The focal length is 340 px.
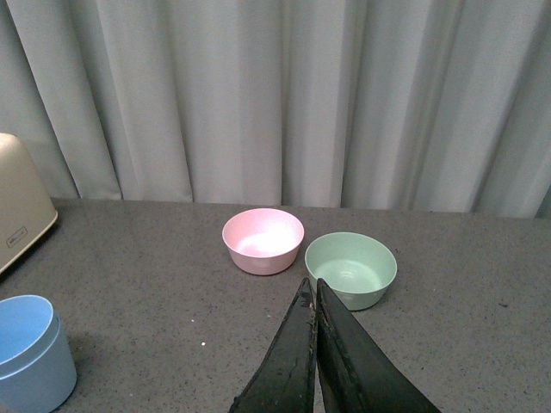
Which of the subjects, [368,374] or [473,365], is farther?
[473,365]

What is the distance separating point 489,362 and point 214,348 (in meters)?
0.298

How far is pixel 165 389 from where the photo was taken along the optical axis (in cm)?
34.0

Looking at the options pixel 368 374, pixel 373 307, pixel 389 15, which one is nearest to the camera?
pixel 368 374

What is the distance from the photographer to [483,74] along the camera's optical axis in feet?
1.688

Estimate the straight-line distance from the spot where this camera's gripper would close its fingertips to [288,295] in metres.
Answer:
0.357

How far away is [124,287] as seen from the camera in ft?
1.507

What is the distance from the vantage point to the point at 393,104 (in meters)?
0.546

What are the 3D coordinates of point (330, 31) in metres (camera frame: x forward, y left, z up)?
(0.476, -0.076, 0.251)

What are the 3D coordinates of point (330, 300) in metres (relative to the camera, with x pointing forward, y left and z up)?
(0.087, -0.014, -0.023)

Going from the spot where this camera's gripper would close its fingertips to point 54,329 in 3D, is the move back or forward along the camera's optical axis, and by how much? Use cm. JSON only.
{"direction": "forward", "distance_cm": 20.0}

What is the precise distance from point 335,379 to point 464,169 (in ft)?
2.031

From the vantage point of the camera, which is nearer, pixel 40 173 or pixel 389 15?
pixel 389 15

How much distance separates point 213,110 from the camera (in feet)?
1.798

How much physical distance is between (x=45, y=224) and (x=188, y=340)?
0.333m

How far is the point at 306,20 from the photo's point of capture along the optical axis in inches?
19.11

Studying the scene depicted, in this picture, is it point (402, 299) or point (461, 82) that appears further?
point (461, 82)

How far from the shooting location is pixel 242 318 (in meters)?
0.415

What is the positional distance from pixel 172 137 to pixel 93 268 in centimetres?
23.7

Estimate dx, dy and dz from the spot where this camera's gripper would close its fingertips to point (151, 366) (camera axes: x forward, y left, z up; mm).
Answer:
(261, 140, -143)

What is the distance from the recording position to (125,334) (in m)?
0.396

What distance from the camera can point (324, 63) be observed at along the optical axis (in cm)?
50.2

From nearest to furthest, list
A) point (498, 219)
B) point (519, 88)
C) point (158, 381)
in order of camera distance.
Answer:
1. point (158, 381)
2. point (519, 88)
3. point (498, 219)

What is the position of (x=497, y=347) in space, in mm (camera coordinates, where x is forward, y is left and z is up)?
(383, -249, -154)

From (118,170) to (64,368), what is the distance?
395mm

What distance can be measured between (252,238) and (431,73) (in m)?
0.382

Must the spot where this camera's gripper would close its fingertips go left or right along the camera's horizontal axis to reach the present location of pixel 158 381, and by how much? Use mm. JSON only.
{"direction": "left", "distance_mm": 127}
